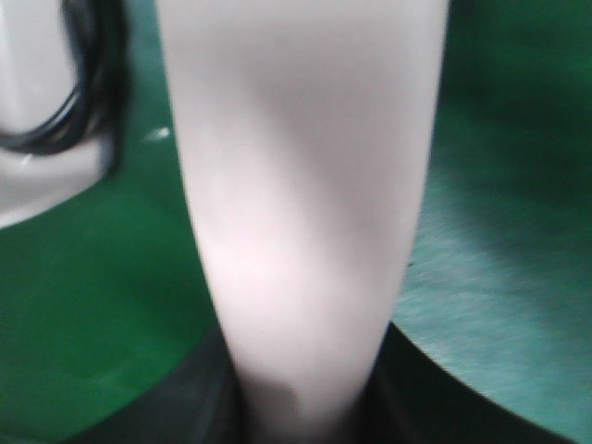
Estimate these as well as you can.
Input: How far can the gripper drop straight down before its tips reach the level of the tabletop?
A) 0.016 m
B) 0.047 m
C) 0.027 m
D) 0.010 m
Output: C
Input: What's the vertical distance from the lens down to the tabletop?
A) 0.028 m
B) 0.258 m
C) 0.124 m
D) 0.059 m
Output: C
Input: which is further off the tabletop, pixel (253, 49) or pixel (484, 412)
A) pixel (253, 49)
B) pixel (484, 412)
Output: B
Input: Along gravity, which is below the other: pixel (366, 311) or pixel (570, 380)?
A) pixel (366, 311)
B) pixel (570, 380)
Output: B
